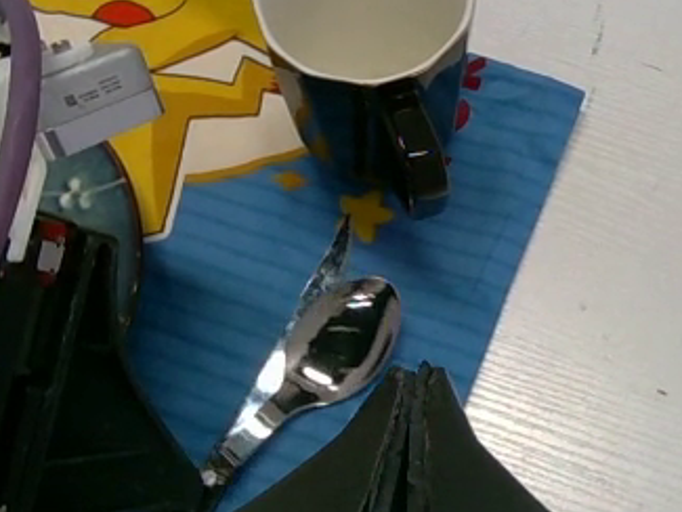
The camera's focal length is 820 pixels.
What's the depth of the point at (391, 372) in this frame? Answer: roughly 14.4 cm
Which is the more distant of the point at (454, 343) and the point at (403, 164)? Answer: the point at (454, 343)
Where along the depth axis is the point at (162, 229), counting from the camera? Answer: roughly 40.8 cm
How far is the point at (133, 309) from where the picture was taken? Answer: roughly 37.1 cm
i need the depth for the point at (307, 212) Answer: roughly 40.2 cm
